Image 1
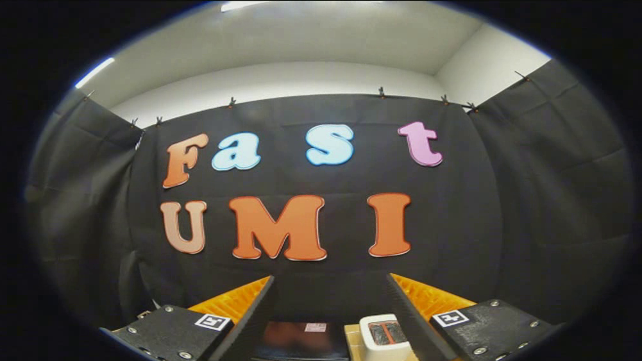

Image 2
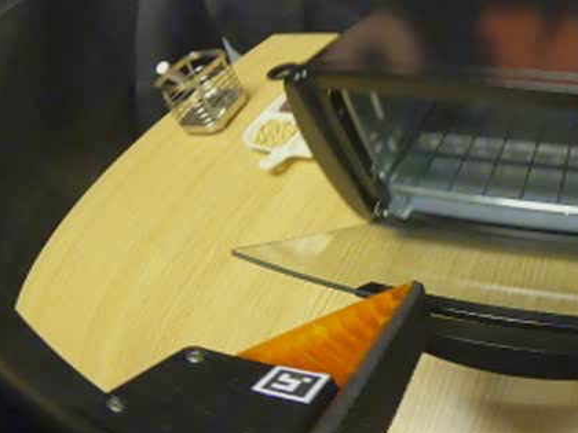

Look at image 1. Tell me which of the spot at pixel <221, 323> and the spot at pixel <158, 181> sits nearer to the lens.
the spot at pixel <221, 323>

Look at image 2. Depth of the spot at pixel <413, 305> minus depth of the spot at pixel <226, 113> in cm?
-53.0 centimeters

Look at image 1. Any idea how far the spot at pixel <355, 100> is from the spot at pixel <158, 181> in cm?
101.6 centimeters

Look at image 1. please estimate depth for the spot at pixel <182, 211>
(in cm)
74.3 centimeters

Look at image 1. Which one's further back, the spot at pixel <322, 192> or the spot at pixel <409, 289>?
the spot at pixel <322, 192>

